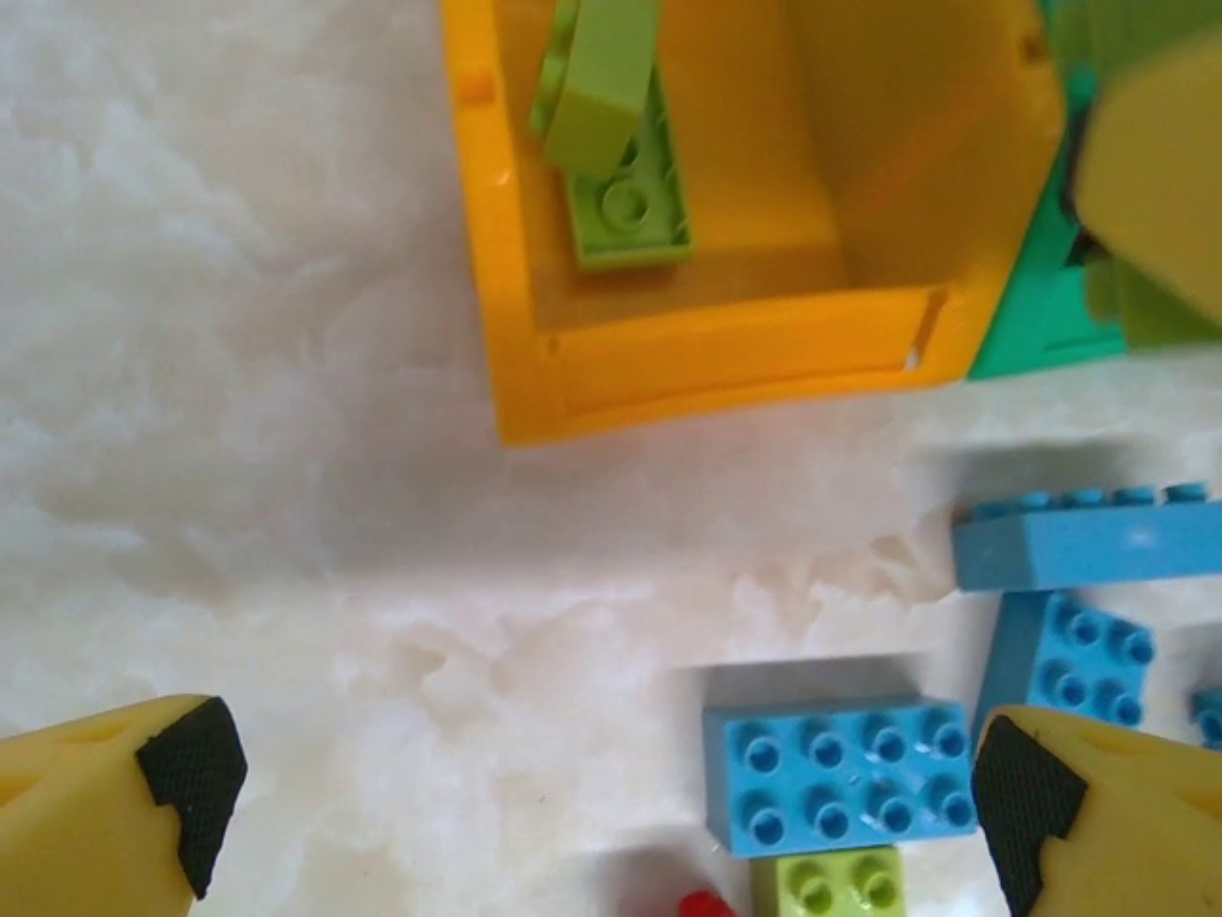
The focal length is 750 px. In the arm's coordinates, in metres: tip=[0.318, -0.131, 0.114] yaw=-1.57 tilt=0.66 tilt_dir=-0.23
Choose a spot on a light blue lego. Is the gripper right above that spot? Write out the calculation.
Light blue lego: pixel (837, 774)
Where the gripper would land: (533, 671)
Error right in the image ≈ 0.073 m
Error up in the image ≈ -0.024 m
Image right, in the arm's axes = (cos(yaw), sin(yaw)) = (cos(-1.57), sin(-1.57)) = (0.001, -1.000)
Image up, in the arm's axes = (-sin(yaw), cos(yaw)) = (1.000, 0.001)
Move = error right · image right + error up · image up = 0.073 · (0.001, -1.000) + (-0.024) · (1.000, 0.001) = (-0.024, -0.073) m
New position = tip + move = (0.318, -0.131) + (-0.024, -0.073) = (0.294, -0.204) m
Length of the move = √((-0.024)² + (-0.073)²) = 0.077 m
Lined up (within 0.02 m)? 0.077 ≥ 0.02, so no
